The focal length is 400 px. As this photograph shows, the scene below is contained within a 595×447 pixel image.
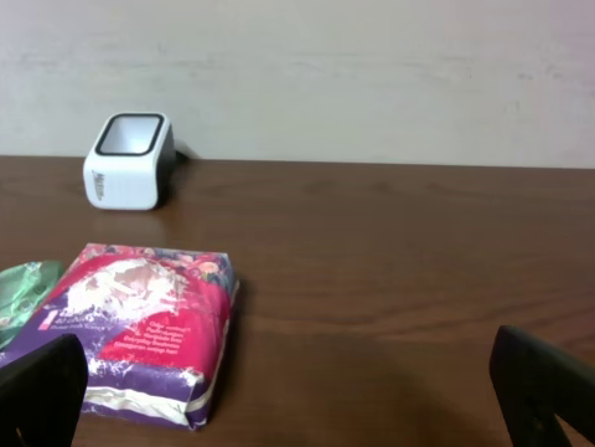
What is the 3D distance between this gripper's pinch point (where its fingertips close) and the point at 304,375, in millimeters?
206

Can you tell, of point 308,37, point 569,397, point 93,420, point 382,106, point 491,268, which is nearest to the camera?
point 569,397

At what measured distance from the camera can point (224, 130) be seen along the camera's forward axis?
0.590m

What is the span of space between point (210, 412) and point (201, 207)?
0.905 ft

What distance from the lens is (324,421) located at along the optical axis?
25.7cm

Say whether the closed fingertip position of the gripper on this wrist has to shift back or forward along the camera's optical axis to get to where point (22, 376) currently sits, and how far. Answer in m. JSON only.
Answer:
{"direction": "back", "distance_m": 0.021}

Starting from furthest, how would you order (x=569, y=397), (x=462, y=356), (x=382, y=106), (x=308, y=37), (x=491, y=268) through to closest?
(x=382, y=106)
(x=308, y=37)
(x=491, y=268)
(x=462, y=356)
(x=569, y=397)

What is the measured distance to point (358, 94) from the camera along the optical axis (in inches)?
21.83

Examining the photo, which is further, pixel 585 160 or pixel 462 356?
pixel 585 160

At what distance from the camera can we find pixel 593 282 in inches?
14.90

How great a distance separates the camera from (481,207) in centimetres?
49.5

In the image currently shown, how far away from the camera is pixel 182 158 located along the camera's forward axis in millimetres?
615

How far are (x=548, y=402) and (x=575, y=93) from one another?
600 mm

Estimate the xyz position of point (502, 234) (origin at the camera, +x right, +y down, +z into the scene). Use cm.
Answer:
(22.3, 1.1, 44.6)

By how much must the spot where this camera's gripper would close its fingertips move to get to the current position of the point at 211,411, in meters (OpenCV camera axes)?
(-0.053, 0.088, 0.166)

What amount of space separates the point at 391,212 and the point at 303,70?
0.227 meters

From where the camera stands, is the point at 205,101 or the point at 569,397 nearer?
the point at 569,397

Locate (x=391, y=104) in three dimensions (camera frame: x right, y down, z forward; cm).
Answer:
(12.9, -16.4, 56.0)

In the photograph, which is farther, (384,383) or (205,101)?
(205,101)

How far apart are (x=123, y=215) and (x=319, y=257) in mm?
243

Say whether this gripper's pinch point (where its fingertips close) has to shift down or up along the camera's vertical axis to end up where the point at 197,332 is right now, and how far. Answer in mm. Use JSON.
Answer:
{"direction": "down", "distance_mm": 33}

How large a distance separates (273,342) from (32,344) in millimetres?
162

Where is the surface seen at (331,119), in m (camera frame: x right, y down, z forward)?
(0.048, -0.147, 0.575)

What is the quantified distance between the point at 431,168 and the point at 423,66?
0.143 meters

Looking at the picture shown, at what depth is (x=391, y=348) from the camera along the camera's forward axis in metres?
0.309

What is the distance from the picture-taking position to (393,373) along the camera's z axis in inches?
11.39

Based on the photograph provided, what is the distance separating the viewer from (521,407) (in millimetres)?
87
